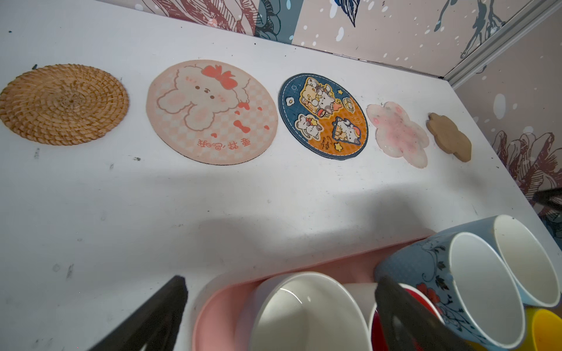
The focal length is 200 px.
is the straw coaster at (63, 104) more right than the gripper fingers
No.

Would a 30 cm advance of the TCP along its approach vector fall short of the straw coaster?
No.

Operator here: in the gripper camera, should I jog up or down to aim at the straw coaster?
Up.

